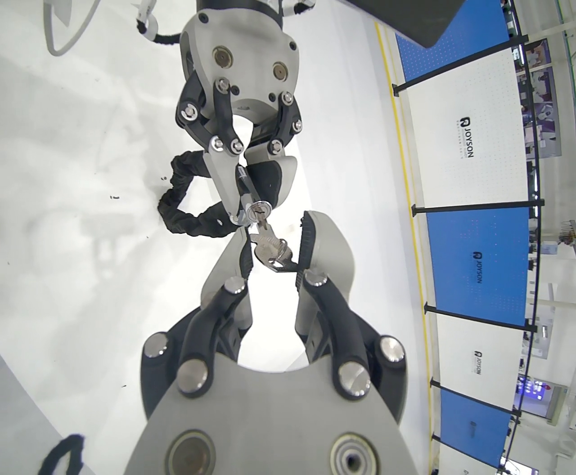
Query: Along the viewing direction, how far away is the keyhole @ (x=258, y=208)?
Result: 5.9 inches
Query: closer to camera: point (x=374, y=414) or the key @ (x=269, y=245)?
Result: Point (x=374, y=414)
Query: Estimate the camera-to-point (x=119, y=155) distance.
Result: 13.3 inches
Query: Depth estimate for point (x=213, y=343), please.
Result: 2.7 inches
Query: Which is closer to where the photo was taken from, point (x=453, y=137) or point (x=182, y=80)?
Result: Point (x=182, y=80)
